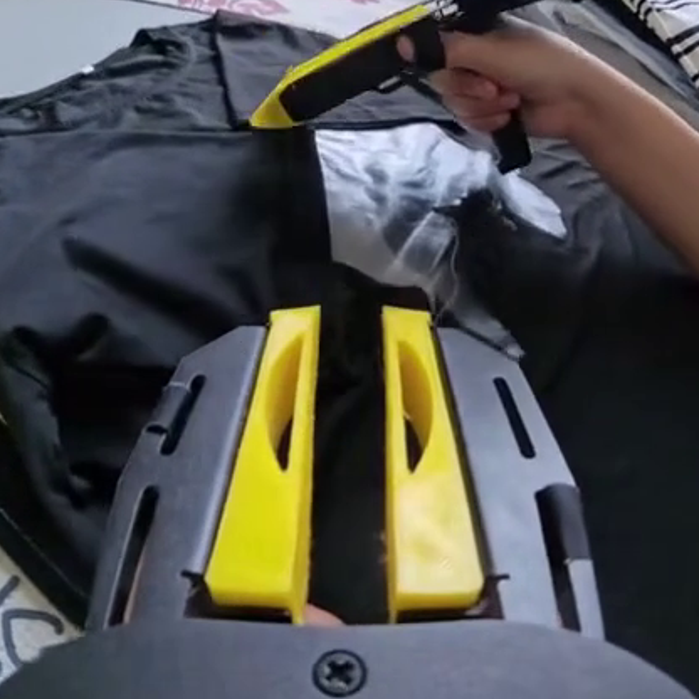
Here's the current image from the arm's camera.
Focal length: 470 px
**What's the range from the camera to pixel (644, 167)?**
25.9 centimetres

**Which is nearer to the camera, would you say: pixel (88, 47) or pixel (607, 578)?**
Pixel (607, 578)

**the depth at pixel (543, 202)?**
36.8 centimetres

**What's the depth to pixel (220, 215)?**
28.7 centimetres

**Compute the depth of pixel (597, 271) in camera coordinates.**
32.6 centimetres

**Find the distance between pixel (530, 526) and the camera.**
7.0 centimetres

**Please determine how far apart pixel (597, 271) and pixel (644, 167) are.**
9.0 centimetres

